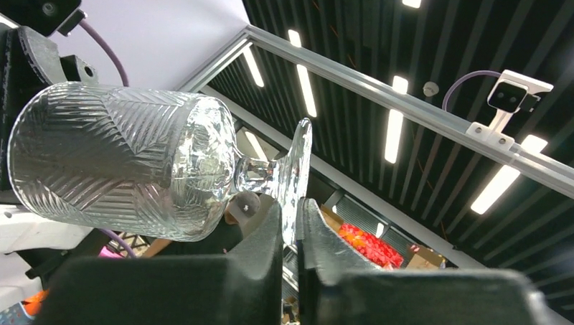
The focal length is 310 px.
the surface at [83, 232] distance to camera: 0.4 metres.
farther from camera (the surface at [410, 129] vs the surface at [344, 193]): The surface at [344, 193].
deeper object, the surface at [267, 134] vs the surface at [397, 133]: The surface at [267, 134].
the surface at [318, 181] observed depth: 4.2 metres.
